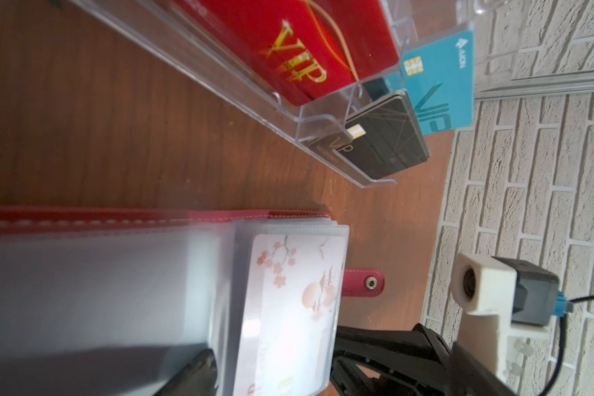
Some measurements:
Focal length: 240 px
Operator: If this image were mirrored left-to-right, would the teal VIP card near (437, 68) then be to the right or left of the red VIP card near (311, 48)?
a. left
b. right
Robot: a. left
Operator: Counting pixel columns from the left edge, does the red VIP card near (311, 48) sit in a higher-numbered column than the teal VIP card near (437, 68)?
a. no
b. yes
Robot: a. no
